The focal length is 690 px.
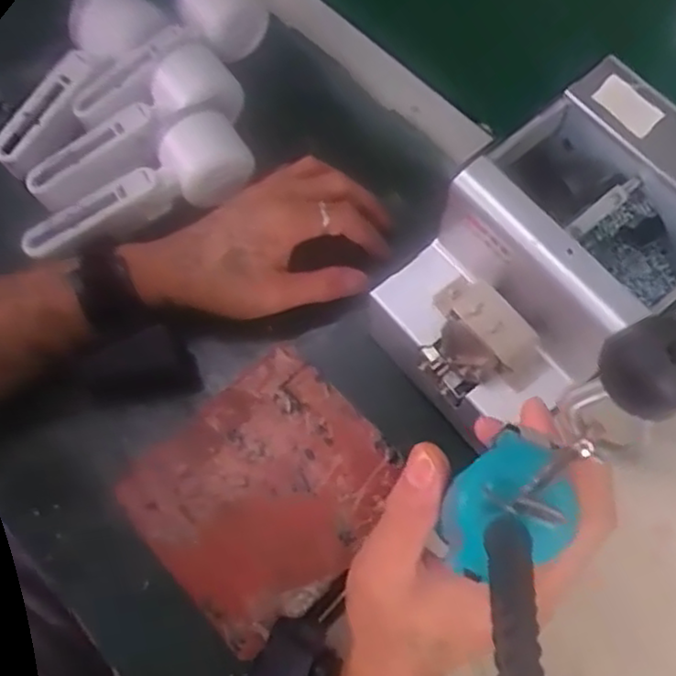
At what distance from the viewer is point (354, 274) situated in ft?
1.55

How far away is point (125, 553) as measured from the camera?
1.440 feet

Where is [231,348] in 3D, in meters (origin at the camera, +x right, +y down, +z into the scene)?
(-0.074, 0.007, 0.478)

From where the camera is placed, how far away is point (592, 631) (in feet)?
1.35

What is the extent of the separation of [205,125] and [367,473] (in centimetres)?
25.6

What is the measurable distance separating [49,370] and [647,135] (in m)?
0.38

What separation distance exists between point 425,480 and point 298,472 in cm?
15.0

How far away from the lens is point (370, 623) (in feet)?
0.99

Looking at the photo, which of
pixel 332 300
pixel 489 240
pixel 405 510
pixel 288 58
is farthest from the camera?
pixel 288 58

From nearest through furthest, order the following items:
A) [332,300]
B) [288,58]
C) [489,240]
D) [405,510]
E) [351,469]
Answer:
[405,510] → [489,240] → [351,469] → [332,300] → [288,58]

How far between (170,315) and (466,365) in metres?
0.20

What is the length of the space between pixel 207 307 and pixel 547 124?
23.6 centimetres

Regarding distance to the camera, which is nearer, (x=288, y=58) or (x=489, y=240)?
(x=489, y=240)

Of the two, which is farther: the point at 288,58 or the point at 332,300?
the point at 288,58

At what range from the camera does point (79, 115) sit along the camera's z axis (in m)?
0.51

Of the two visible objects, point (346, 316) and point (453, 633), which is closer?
point (453, 633)

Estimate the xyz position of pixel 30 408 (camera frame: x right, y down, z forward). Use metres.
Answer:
(-0.197, 0.045, 0.444)

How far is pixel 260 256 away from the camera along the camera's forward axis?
1.462ft

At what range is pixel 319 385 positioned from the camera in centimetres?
43.0

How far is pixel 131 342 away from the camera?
453 mm

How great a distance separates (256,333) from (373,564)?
219 millimetres

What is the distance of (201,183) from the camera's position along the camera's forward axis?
0.50m

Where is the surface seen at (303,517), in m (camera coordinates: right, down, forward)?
(-0.020, 0.105, 0.407)
